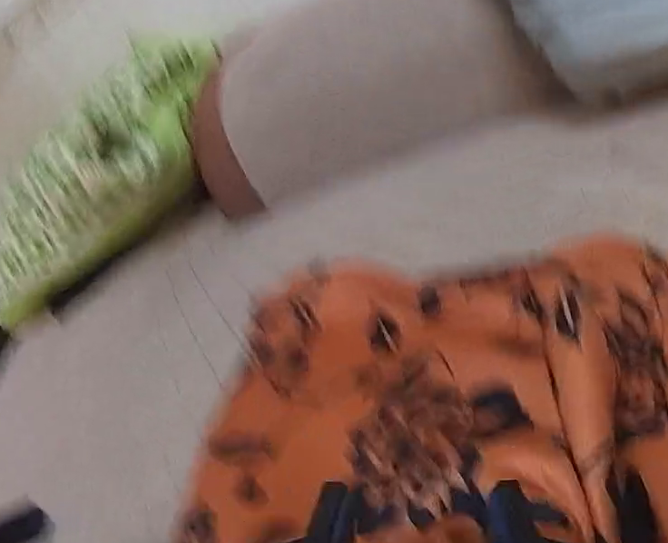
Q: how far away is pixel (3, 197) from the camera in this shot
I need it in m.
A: 1.345 m.
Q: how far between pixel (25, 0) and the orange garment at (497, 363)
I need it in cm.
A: 129.1 cm.
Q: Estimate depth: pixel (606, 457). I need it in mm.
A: 123 mm.
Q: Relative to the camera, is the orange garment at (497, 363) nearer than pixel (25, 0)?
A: Yes.
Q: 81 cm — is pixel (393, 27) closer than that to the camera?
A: Yes.
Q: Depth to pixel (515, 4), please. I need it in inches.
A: 18.5 in.
